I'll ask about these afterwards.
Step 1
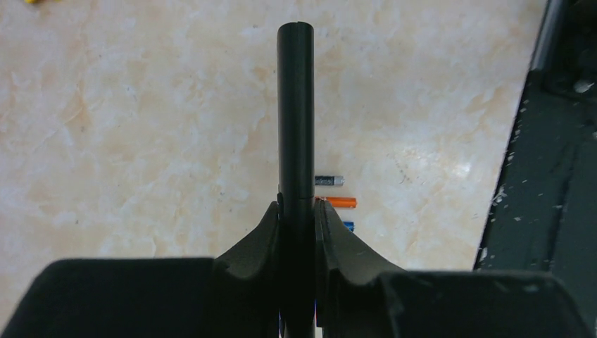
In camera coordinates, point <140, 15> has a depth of 35.1 centimetres.
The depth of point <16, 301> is 3.1 centimetres.
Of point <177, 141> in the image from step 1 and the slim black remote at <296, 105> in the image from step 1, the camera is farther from point <177, 141> in the image from step 1.
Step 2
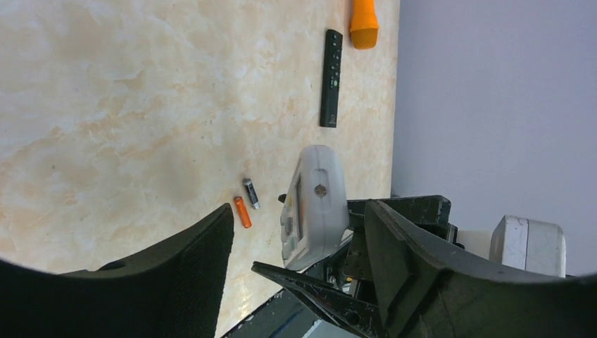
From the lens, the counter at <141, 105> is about 26.1 centimetres away.
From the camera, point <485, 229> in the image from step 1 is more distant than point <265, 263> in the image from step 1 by 22.7 centimetres.
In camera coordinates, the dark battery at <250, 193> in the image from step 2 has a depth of 37.7 centimetres.
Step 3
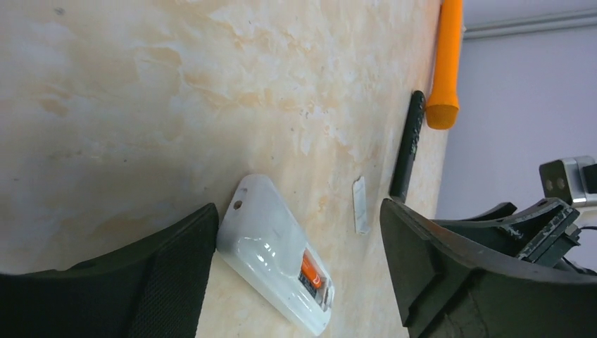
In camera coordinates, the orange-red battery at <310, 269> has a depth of 19.7 centimetres.
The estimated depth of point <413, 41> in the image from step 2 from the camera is 75.7 centimetres.
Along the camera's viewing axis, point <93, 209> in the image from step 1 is 31.7 centimetres out.
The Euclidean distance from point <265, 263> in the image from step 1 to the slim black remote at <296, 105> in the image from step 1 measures 5.5 centimetres.
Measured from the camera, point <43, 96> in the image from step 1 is 33.8 centimetres away.
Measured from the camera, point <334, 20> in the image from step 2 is 48.8 centimetres away.
